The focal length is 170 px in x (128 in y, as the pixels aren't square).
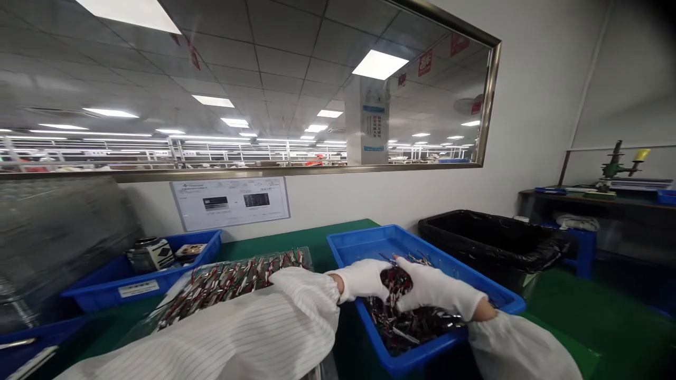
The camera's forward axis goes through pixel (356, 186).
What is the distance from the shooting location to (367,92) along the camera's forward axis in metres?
2.358

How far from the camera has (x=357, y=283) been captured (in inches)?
9.07

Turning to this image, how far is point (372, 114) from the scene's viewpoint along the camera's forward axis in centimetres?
266.0

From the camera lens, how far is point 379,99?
2548 mm

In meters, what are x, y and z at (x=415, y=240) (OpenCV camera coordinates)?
(0.169, 0.206, 0.481)

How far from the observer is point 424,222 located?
898 mm

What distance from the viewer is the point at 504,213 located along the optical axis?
1455mm

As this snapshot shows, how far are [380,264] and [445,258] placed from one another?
0.613 ft

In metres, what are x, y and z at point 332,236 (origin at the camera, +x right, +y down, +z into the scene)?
(-0.075, 0.202, 0.517)

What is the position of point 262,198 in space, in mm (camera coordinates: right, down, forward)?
(-343, 57, 607)

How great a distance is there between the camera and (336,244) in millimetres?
525

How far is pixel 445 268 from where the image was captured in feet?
1.234

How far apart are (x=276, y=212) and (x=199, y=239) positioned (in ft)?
0.796

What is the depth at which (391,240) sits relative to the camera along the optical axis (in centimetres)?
57.5

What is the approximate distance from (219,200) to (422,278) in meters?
0.649
